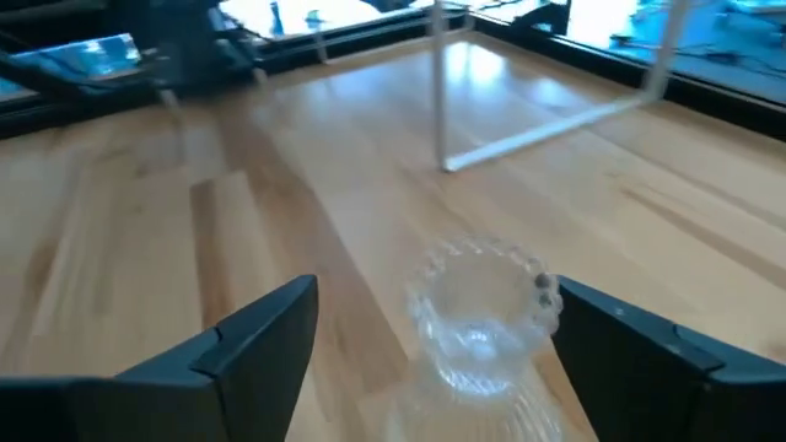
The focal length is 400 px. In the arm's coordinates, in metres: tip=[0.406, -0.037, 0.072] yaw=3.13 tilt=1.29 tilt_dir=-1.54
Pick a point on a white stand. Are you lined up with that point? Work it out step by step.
White stand: at (451, 163)
Where the gripper would land, going straight down: (455, 427)
Offset right in the picture ≈ 0.018 m
Offset up in the picture ≈ 0.190 m
Picture right, in the arm's axes = (cos(yaw), sin(yaw)) = (cos(3.13), sin(3.13)) = (-1.000, 0.012)
Picture up, in the arm's axes = (-sin(yaw), cos(yaw)) = (-0.012, -1.000)
Move = offset right × picture right + offset up × picture up = 0.018 × (-1.000, 0.012) + 0.190 × (-0.012, -1.000) = (-0.020, -0.190) m
Target = tip + move = (0.406, -0.037) + (-0.020, -0.190) = (0.386, -0.227) m
Distance to move = √((-0.020)² + (-0.190)²) = 0.191 m
Lined up (within 0.02 m)? 0.191 ≥ 0.02, so no
